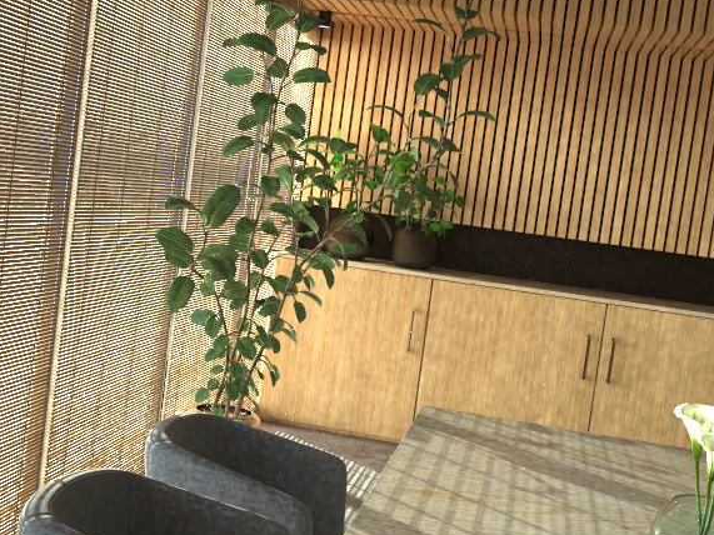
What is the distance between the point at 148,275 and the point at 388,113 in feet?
11.6

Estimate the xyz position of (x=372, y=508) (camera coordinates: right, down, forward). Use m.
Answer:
(0.04, 0.68, 3.15)

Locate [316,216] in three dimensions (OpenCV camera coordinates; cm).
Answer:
(-32, -41, 895)

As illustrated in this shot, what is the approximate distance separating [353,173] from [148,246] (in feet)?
10.5

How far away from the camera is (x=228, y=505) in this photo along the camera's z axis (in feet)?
10.6

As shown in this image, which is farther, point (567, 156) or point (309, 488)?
point (567, 156)

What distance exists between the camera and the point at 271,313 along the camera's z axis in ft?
20.9

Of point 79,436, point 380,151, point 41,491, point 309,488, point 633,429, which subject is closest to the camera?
point 41,491

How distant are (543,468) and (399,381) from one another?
4175 millimetres

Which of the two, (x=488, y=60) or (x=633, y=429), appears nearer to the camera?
(x=633, y=429)

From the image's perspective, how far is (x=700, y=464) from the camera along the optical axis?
4.34 meters

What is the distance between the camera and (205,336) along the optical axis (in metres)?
6.71

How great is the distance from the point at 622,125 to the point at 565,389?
80.1 inches

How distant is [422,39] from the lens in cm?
853

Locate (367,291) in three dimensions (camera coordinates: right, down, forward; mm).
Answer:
(72, 178, 8092)

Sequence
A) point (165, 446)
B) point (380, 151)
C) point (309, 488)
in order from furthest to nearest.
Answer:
point (380, 151) → point (309, 488) → point (165, 446)

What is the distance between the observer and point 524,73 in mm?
8618

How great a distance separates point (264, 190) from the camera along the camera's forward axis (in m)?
5.62

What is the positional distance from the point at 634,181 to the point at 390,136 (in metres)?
1.91

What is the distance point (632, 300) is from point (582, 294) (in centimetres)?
37

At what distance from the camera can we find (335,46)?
8.64 meters

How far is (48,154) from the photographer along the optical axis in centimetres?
424
